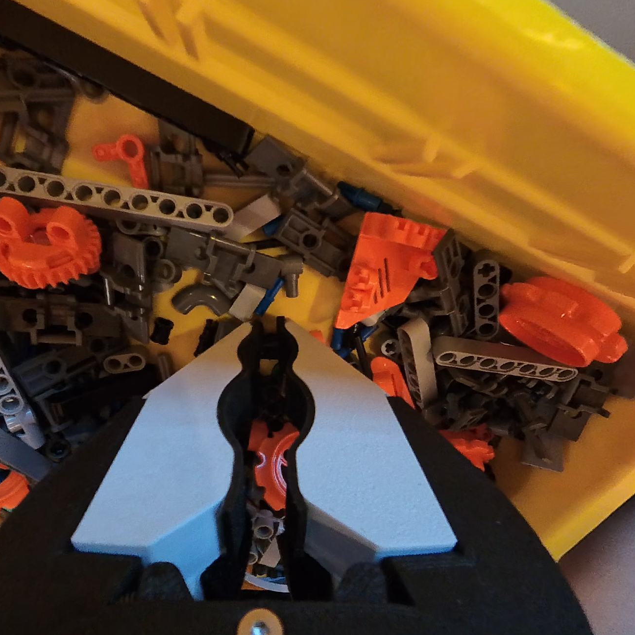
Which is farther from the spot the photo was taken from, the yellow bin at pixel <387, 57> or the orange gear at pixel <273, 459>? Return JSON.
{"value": "orange gear"}

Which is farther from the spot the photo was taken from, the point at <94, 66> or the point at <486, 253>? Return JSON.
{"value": "point at <486, 253>"}

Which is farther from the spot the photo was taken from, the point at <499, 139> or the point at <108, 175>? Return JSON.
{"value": "point at <108, 175>"}

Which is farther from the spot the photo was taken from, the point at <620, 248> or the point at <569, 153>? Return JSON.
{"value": "point at <620, 248>"}

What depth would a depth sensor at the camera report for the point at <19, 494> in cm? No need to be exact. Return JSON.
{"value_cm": 13}

